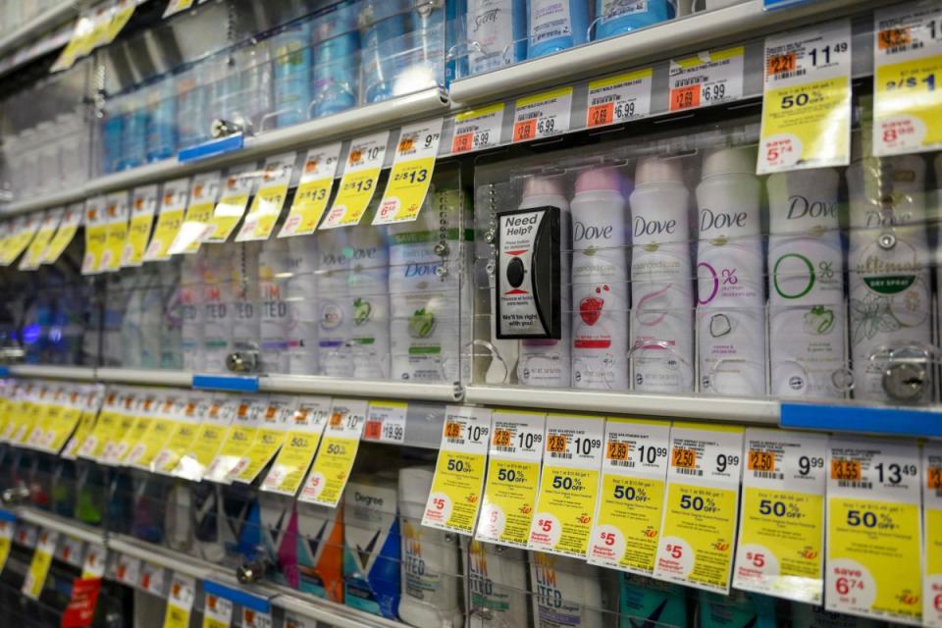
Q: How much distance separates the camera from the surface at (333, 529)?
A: approx. 0.787 m
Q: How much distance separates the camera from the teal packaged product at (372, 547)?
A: approx. 0.752 m
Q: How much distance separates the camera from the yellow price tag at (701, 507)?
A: approx. 0.547 m
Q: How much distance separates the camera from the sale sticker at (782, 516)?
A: approx. 0.521 m
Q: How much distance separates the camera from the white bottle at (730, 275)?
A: approx. 0.562 m
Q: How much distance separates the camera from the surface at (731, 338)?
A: approx. 0.559 m
